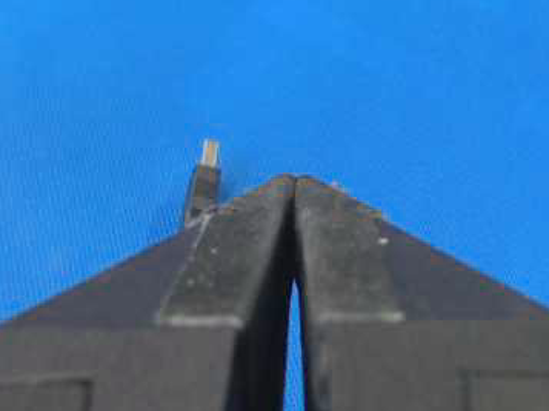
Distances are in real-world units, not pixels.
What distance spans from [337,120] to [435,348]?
22.7 centimetres

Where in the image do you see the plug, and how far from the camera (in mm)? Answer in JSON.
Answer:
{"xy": [208, 176], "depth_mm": 278}

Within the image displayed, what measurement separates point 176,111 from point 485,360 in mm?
223

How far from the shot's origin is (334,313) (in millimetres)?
100

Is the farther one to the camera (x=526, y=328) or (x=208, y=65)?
(x=208, y=65)

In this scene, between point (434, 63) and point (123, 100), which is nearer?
point (123, 100)

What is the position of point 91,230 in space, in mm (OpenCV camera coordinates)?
(-49, 7, 268)

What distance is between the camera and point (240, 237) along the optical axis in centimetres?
12.2

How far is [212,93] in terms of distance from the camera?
30.8 centimetres

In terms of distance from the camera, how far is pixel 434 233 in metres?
0.293

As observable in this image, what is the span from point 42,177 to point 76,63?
0.147 ft

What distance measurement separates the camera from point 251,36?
32.7 cm

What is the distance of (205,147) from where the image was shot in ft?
0.949

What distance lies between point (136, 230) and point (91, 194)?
16 mm

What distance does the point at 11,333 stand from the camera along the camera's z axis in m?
0.092

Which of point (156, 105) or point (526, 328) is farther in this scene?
point (156, 105)

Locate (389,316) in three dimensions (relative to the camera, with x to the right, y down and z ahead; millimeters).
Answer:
(11, 11, 97)

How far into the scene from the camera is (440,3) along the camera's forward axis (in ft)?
1.179
